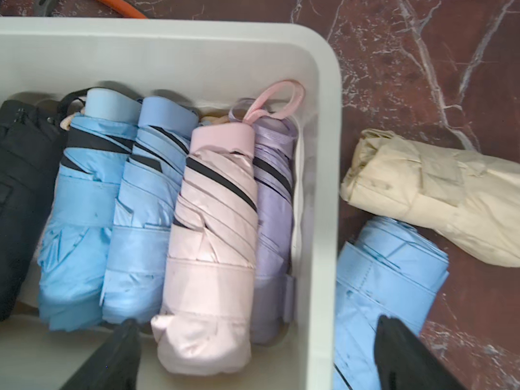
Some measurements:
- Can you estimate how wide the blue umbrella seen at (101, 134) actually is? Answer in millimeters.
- 44 mm
